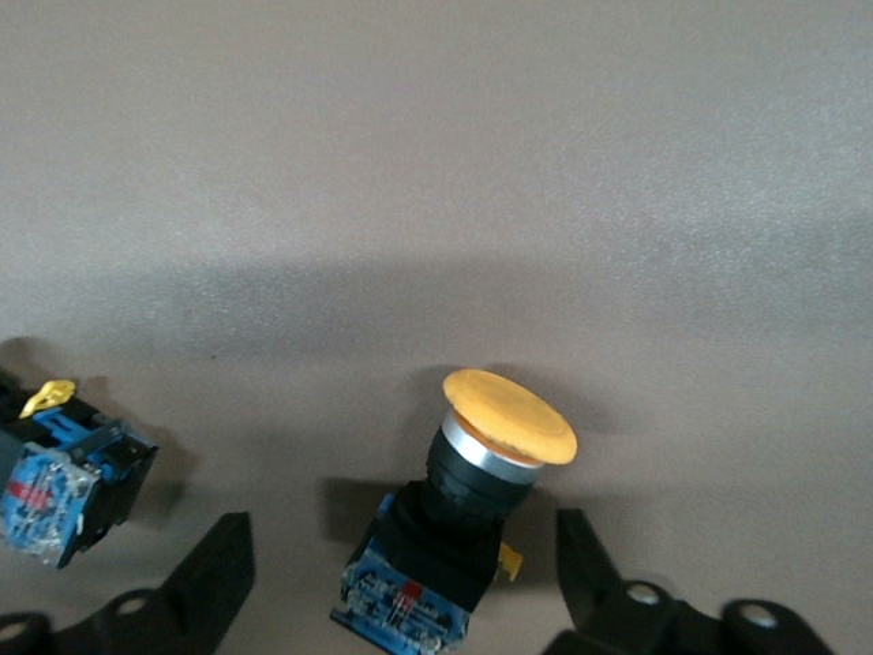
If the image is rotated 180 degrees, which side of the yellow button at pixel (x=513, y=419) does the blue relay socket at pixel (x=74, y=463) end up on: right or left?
right
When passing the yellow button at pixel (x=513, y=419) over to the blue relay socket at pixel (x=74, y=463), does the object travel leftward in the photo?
yes
